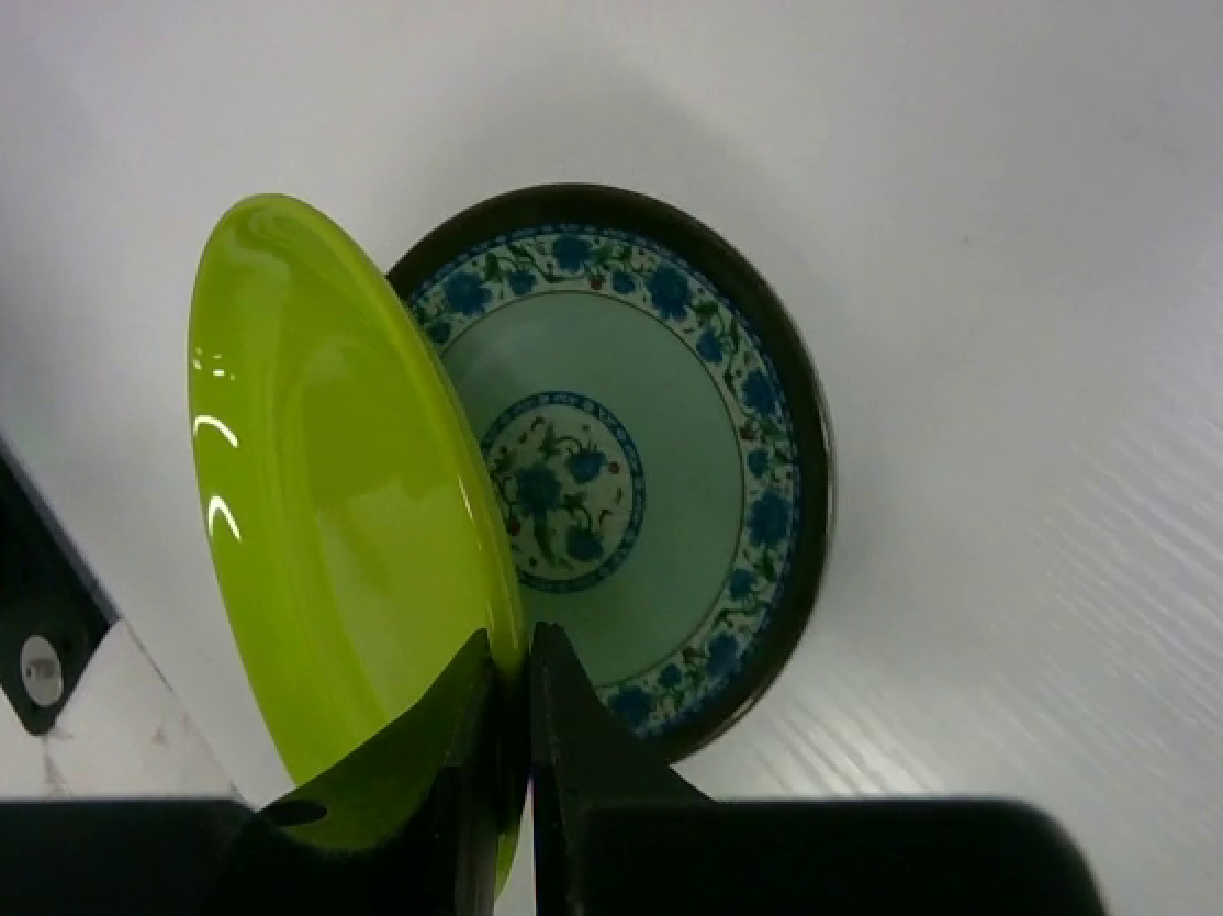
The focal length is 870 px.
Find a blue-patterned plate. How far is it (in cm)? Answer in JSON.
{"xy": [631, 374], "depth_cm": 21.6}
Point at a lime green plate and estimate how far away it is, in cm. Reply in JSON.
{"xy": [358, 543], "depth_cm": 21.1}
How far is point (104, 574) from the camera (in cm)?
34.0
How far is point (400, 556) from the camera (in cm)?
20.0
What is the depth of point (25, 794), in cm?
37.8
